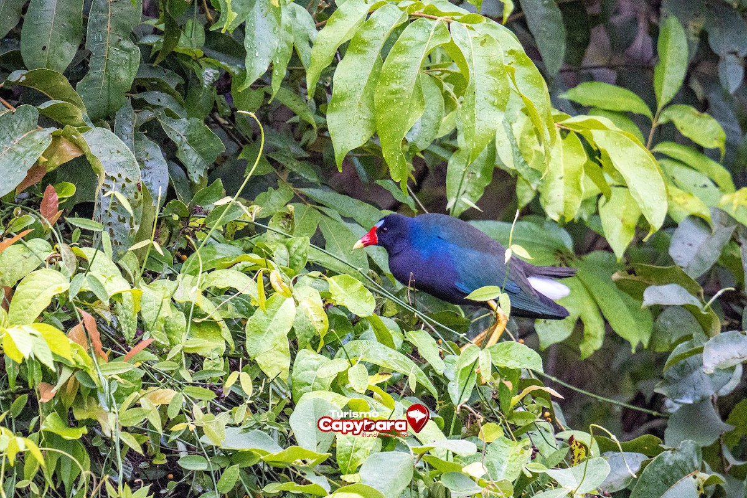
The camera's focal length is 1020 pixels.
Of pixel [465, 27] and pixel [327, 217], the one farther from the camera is pixel [327, 217].
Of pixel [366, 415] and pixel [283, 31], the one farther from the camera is pixel [283, 31].
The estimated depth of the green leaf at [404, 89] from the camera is 1.098 metres.
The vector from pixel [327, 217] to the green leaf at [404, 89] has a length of 0.346 metres.
